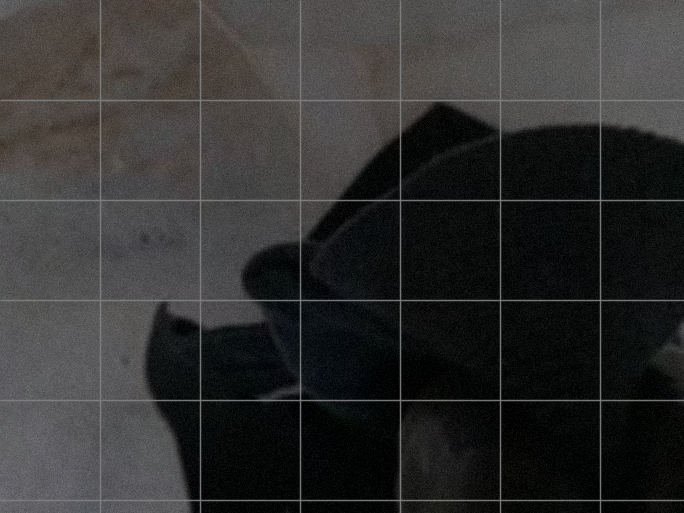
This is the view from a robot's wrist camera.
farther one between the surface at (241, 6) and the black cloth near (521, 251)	the surface at (241, 6)
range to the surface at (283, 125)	0.668 m
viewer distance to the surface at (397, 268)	0.081 m
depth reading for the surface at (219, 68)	0.678 m
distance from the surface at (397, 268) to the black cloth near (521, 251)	0.011 m
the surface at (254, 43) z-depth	0.678 m
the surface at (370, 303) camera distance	0.083 m
